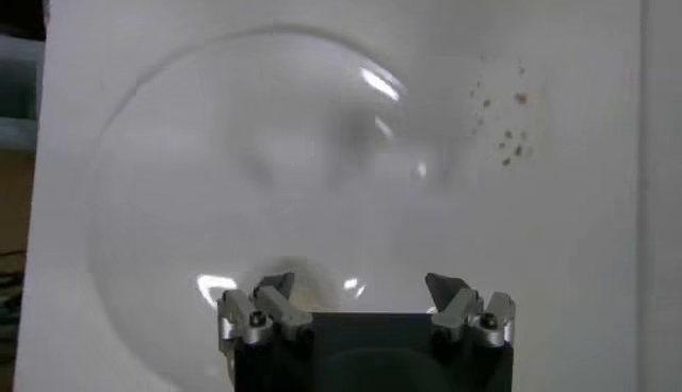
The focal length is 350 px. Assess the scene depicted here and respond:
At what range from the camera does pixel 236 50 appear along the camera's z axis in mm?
303

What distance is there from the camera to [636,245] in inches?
14.77

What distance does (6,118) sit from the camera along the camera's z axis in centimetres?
73.5

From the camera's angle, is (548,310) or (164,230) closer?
(164,230)

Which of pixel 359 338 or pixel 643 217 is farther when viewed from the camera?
pixel 643 217

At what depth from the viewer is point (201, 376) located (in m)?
0.30

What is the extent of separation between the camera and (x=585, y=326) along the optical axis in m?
0.36

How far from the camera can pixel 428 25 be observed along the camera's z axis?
1.135 ft

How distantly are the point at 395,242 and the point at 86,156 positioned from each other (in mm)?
281

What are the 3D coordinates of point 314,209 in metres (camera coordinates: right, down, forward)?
(-0.028, 0.011, 0.322)

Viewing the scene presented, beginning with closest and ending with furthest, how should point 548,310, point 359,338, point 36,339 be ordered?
1. point 359,338
2. point 36,339
3. point 548,310

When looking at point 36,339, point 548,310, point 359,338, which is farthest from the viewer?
point 548,310

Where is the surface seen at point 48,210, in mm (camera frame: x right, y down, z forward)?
(-246, 11, 286)

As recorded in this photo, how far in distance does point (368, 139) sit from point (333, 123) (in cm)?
3.6

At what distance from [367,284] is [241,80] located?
217 mm

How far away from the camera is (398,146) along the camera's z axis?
33.3 cm

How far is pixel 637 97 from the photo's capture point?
1.253 feet

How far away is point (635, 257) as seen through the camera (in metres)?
0.38

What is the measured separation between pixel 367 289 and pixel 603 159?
29.1 centimetres

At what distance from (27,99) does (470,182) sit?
2.982ft

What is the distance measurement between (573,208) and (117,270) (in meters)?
0.44

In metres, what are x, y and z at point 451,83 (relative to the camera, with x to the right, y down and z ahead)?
(0.107, -0.114, 0.349)
